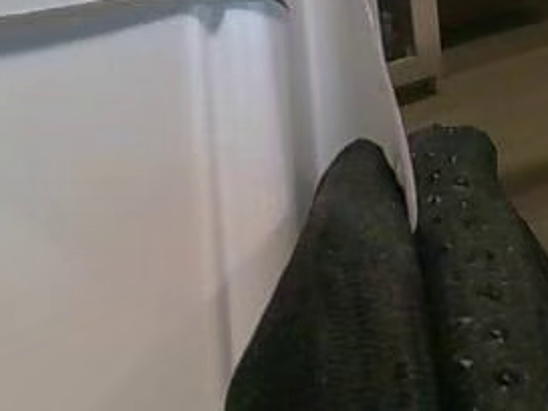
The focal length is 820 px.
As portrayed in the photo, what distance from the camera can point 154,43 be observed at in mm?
94

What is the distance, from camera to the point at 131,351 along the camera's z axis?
0.092 metres

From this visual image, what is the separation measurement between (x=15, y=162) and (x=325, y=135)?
0.036 m

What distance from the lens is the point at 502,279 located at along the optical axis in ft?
0.209

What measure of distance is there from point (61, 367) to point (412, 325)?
0.048m

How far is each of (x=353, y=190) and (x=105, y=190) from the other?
0.033m

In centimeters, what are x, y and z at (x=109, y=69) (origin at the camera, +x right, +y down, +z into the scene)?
(-1.9, -1.6, 9.5)

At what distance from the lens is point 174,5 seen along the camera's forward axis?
9.3 cm

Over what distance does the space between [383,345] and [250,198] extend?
35mm

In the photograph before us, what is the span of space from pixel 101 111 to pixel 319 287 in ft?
0.135

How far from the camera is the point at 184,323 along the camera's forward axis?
3.58 inches

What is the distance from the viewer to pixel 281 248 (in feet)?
0.297

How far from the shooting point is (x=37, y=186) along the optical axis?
9.6 centimetres

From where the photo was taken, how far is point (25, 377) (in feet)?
0.312

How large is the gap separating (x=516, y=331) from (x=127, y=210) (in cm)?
4.9

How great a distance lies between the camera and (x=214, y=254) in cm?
9.1

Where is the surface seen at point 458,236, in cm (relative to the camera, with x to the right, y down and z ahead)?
(1.5, 0.3, 6.8)

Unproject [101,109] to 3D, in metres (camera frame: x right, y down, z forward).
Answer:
(-0.019, -0.011, 0.095)
